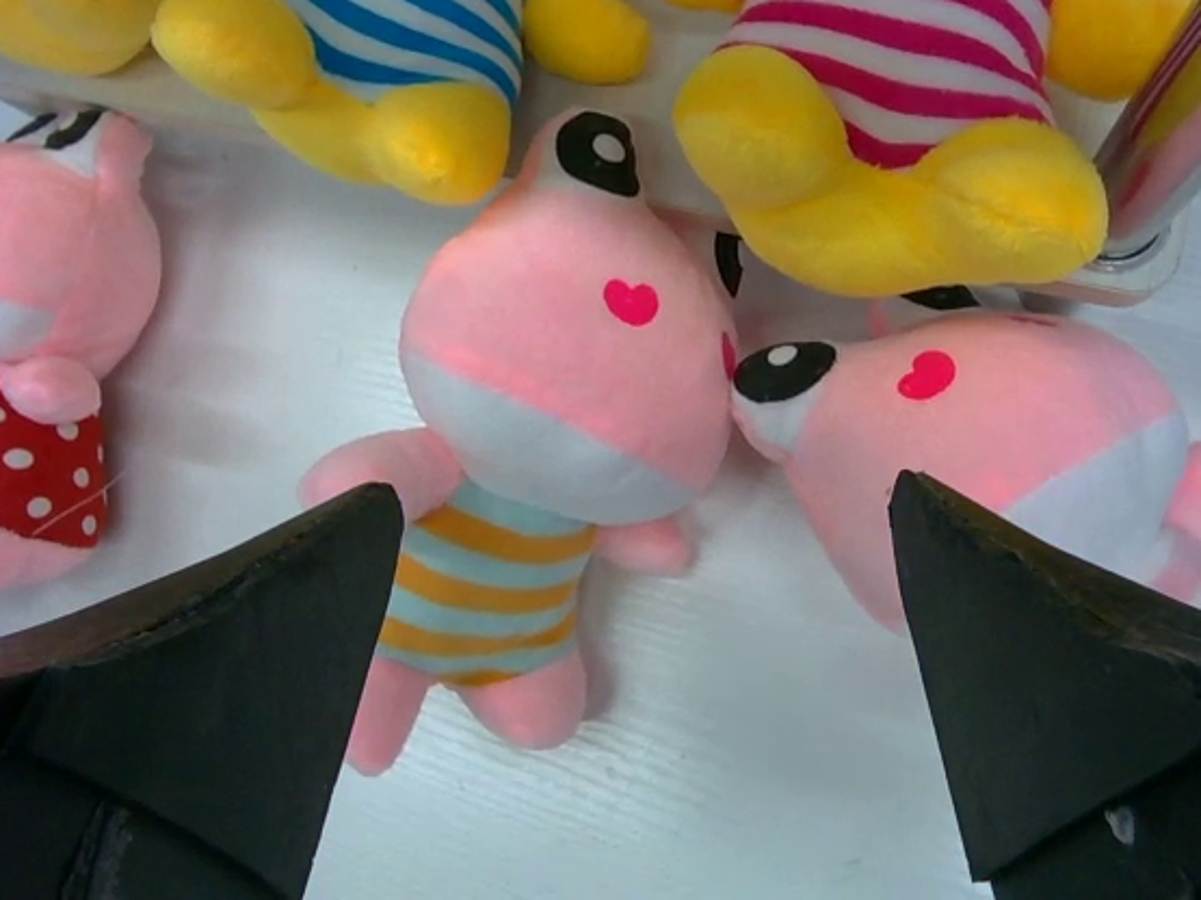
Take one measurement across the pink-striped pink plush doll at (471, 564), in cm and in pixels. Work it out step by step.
Actual size ~ 17.7 cm
Edge pixels: (356, 764), (666, 228)
Apparent size = sqrt((666 - 356)**2 + (764 - 228)**2) = 619 px
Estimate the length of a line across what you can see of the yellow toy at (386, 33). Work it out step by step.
Actual size ~ 13.1 cm
Edge pixels: (154, 33), (648, 33)
Apparent size = 648 - 154 = 494 px
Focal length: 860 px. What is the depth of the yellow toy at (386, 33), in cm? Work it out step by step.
Depth = focal length * actual size / apparent size = 860 * 13.1 / 494 = 22.8 cm
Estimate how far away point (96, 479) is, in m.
0.338
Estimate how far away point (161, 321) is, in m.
0.373
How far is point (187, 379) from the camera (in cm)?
36.4
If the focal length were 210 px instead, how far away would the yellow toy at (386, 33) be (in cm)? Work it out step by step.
Depth = focal length * actual size / apparent size = 210 * 13.1 / 494 = 5.6 cm
